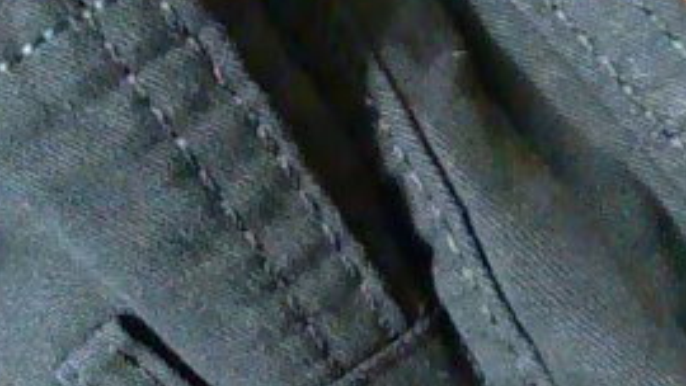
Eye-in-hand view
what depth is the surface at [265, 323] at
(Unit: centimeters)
9.2 cm

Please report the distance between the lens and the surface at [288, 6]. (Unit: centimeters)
9.7 cm

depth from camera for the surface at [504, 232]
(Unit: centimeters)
8.9 cm

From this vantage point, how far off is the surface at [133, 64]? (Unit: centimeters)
9.4 cm

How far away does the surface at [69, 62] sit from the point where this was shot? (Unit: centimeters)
9.6 cm

